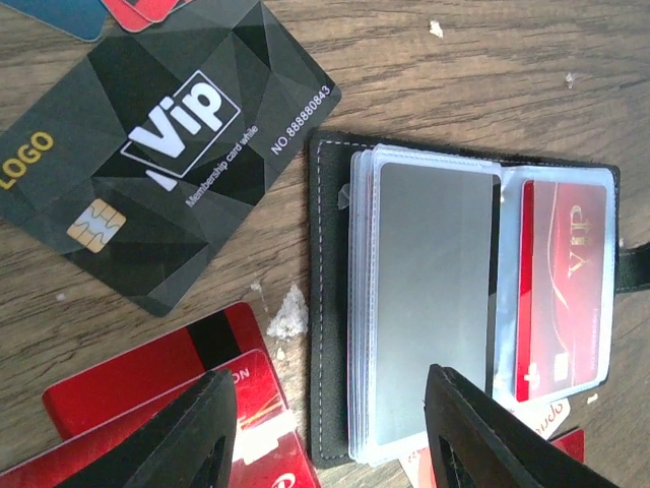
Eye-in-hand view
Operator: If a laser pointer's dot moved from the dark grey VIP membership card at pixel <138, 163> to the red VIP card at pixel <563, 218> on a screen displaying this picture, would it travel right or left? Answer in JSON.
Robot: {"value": "right"}
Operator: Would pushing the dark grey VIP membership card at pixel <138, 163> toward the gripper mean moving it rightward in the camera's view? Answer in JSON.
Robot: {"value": "yes"}
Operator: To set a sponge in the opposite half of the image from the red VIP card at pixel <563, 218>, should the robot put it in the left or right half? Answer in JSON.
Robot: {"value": "left"}
